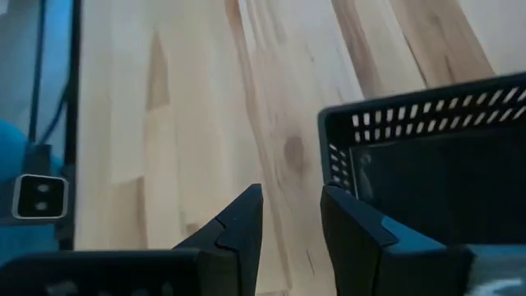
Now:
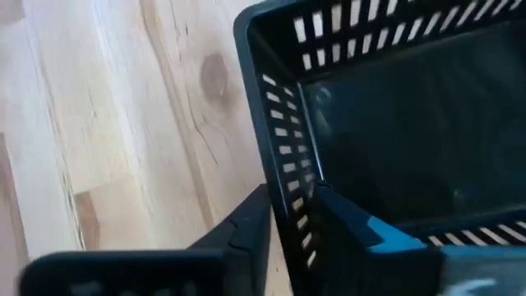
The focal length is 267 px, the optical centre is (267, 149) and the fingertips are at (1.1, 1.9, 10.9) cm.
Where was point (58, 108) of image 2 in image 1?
[182, 164]
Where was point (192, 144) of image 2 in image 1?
[275, 196]
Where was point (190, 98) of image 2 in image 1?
[275, 163]
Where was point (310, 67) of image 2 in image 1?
[359, 140]
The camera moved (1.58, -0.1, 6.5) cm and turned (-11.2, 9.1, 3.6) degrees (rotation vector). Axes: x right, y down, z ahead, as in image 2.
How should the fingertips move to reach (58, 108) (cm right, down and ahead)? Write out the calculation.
Match in image 1: (182, 164)
Lens distortion: small
Corrected for the turn = (182, 164) rotated by (11.2, -9.1, -3.6) degrees = (131, 118)
Disparity in x = 131 − 58 = 73 px
Pixels from centre = 131 − 267 = -136 px
Depth = (focal length × move right − pixels from centre × move ahead) ÷ disparity = (267 × 1.58 − (-136) × 6.5) ÷ 73 = (421.86 − (-884)) ÷ 73 = 1305.86 ÷ 73 = 17.9 cm
Right of the camera ≈ -14.2 cm
Down from the camera ≈ -2.8 cm
From the fingertips = (right, down, depth) − fingertips = (-14.2, -2.8, 17.9) − (1.1, 1.9, 10.9) = (-15.3, -4.7, 7.0) cm
If I closed now, would that point be between the fingertips? no
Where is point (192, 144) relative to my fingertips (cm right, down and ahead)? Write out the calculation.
Match in image 1: (275, 196)
Lens distortion: small
Corrected for the turn = (275, 196) rotated by (11.2, -9.1, -3.6) degrees = (234, 144)
Disparity in x = 234 − 192 = 42 px
Pixels from centre = 234 − 267 = -33 px
Depth = (focal length × move right − pixels from centre × move ahead) ÷ disparity = (267 × 1.58 − (-33) × 6.5) ÷ 42 = (421.86 − (-214.5)) ÷ 42 = 636.36 ÷ 42 = 15.2 cm
Right of the camera = (x − centre x) × depth ÷ focal length = (192 − 267) × 15.2 ÷ 267 = -4.3 cm
Down from the camera = (y − centre y) × depth ÷ focal length = (144 − 149) × 15.2 ÷ 267 = -0.3 cm
From the fingertips = (right, down, depth) − fingertips = (-4.3, -0.3, 15.2) − (1.1, 1.9, 10.9) = (-5.4, -2.2, 4.3) cm
If I closed now, would that point be between the fingertips? no
